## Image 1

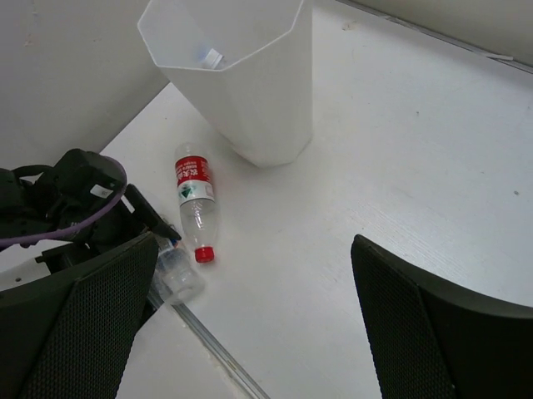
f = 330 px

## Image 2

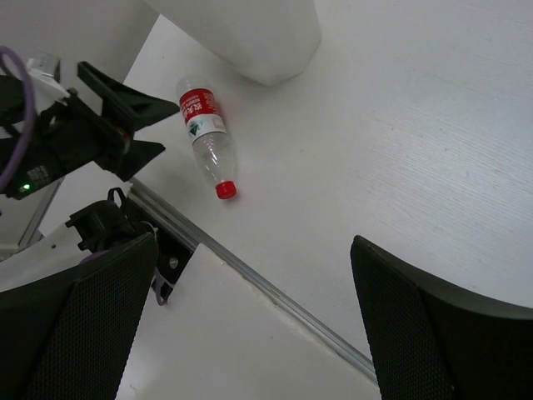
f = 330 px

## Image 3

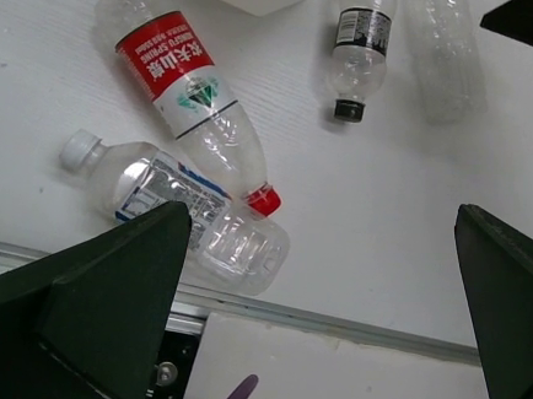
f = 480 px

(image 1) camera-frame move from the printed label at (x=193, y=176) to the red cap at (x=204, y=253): 27 millimetres to the right, 132 millimetres down and 40 millimetres back
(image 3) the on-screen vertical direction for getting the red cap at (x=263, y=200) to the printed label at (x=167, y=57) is up
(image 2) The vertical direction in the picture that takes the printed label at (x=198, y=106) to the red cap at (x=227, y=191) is down.
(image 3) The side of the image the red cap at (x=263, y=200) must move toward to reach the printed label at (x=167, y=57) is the left.
